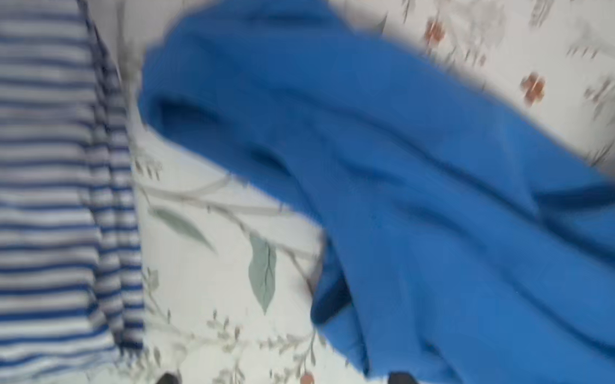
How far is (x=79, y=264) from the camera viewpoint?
6.07 inches

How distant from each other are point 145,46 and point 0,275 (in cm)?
12.1

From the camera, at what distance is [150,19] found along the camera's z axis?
0.190 m

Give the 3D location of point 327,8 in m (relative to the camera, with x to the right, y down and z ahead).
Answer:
(0.010, -0.093, 0.197)

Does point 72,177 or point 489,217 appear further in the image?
point 489,217

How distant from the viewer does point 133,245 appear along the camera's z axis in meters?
0.183

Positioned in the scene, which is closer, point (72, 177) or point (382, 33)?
point (72, 177)

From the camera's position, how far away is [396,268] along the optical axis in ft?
0.623

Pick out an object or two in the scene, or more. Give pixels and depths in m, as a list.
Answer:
- blue cloth [477,231]: 0.194 m

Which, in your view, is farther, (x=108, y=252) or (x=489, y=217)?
(x=489, y=217)

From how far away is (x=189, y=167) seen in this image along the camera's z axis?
0.193 meters

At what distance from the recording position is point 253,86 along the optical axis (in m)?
0.182

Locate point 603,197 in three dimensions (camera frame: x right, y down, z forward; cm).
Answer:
(17.2, 0.3, 22.2)

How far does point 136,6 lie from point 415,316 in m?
0.212

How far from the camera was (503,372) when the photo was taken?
0.207 m

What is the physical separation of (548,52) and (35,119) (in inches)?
11.31

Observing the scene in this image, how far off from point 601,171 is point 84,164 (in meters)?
0.298

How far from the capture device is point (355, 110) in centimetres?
19.3
